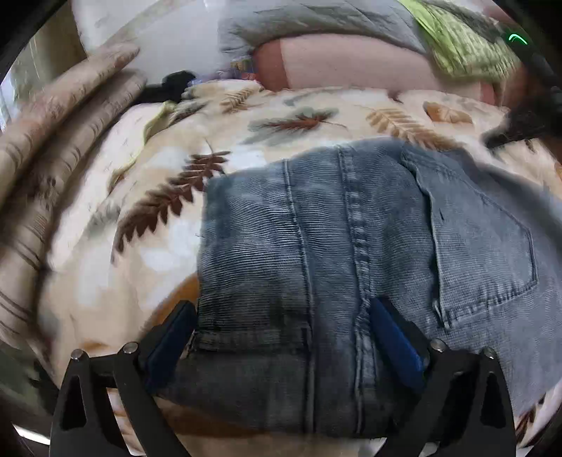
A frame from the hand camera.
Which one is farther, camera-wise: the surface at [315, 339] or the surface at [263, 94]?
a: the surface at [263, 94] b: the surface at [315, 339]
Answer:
a
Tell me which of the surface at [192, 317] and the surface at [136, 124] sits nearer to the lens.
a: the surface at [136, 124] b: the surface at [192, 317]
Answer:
b
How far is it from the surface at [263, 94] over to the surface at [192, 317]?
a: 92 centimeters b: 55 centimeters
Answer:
b
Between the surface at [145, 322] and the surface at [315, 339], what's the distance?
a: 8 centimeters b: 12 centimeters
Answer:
b
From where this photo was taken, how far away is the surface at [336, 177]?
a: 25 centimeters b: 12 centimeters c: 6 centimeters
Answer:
b
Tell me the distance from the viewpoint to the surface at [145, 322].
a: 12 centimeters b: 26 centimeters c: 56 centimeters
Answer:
a
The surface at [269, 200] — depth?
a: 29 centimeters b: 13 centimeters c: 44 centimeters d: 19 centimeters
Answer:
b
